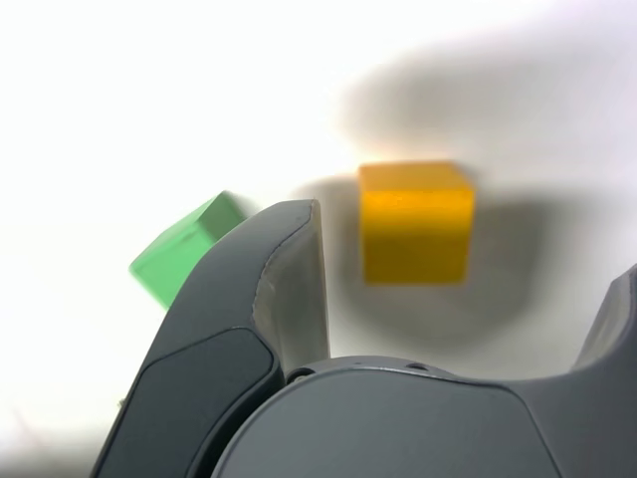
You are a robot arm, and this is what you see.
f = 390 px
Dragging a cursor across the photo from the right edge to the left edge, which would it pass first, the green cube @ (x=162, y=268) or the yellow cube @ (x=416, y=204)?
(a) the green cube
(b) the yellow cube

b

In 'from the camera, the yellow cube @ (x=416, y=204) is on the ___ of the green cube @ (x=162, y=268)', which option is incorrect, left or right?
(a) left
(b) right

a

